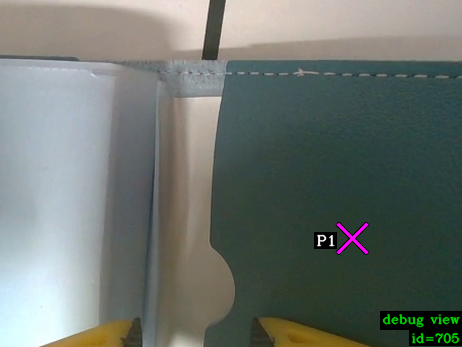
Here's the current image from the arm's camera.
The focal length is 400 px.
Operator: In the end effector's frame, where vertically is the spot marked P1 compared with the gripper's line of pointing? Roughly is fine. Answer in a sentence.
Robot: According to the wrist camera, the spot marked P1 sits relative to the claw's center line at 1 in up.
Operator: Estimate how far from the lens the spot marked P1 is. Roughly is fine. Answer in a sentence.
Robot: From the lens, the spot marked P1 is about 3 in away.
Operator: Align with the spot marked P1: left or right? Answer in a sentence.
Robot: Compared with the jaws, the spot marked P1 is off to the right.
